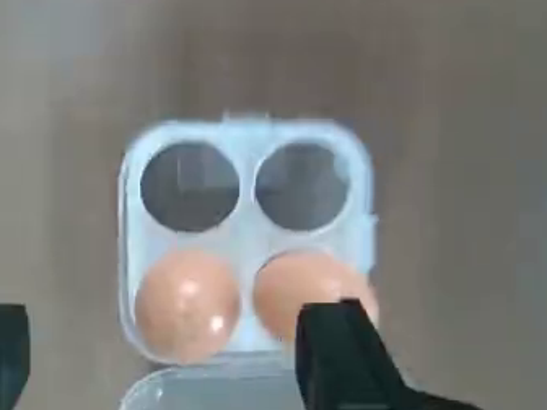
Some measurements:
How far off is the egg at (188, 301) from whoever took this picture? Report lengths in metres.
Somewhere near 0.239 metres.
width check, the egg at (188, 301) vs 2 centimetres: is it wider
yep
